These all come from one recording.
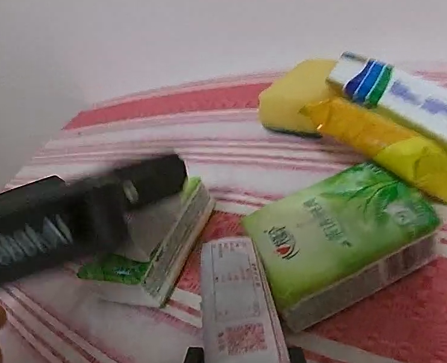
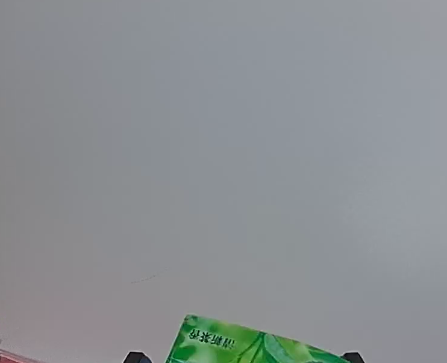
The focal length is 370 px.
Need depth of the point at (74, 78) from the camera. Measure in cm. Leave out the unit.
36.5
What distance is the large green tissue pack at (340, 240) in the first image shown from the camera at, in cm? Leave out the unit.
13.4
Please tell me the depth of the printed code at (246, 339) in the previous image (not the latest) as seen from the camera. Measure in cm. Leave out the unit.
10.1
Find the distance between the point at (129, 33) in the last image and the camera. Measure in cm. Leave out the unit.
35.4
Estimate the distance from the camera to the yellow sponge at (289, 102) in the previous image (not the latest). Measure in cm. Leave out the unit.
22.9
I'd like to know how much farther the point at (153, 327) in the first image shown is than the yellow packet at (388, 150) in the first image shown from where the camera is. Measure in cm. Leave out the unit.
2.9
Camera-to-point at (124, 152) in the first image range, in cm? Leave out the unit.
36.3
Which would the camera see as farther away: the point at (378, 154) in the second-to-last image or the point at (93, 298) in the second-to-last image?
point at (93, 298) in the second-to-last image
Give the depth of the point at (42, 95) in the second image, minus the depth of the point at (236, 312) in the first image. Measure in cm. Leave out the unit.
26.2
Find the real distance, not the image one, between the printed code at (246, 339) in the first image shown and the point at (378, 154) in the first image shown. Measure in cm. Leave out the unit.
9.7
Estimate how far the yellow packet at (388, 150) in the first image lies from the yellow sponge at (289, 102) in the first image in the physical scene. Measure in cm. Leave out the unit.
9.5
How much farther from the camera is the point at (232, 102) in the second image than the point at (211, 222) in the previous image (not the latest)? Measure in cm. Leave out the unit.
10.4
